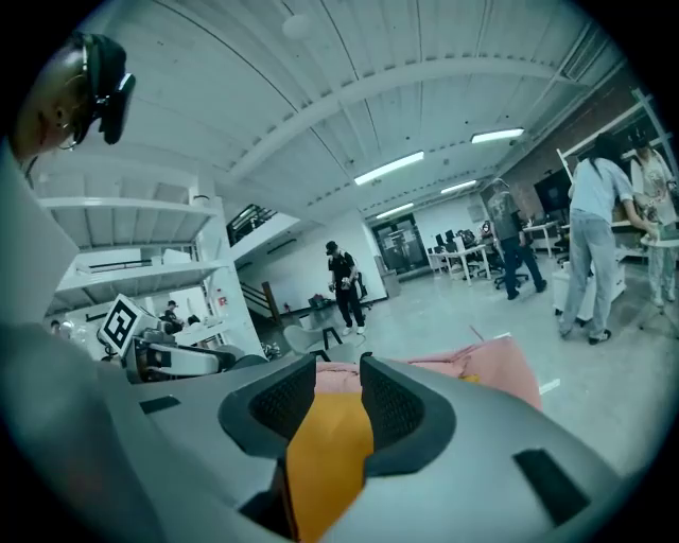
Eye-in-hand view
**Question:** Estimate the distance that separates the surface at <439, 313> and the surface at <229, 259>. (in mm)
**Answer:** 2901 millimetres.

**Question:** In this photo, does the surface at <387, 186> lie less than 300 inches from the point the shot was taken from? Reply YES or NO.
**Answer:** YES.

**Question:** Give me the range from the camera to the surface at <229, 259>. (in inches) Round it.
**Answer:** 42 inches.

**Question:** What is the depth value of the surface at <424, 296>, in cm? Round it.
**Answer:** 347 centimetres.

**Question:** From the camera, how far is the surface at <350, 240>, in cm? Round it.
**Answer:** 450 centimetres.

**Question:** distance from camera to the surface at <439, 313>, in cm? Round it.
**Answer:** 235 centimetres.

